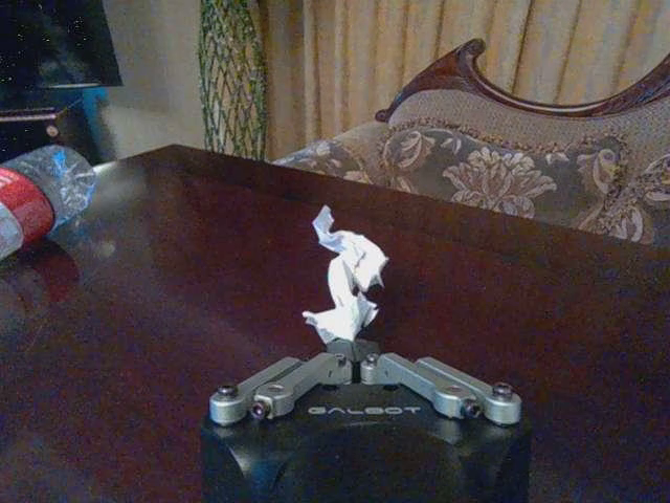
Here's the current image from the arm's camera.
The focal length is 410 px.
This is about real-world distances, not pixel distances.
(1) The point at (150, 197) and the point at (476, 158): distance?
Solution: 105.5 cm
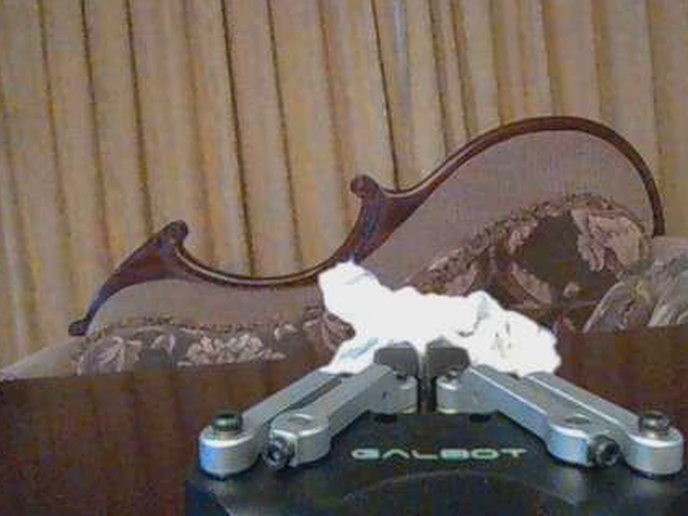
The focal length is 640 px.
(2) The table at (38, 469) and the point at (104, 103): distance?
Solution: 215.8 cm
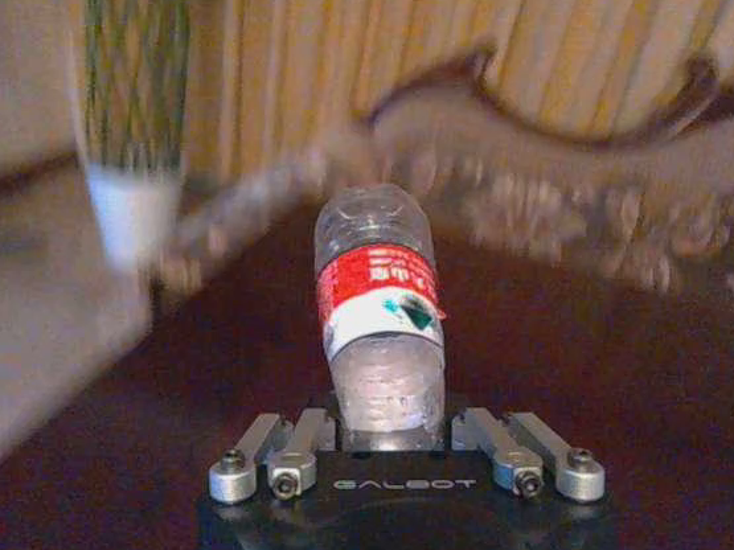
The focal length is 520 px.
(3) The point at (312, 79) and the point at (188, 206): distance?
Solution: 76.6 cm
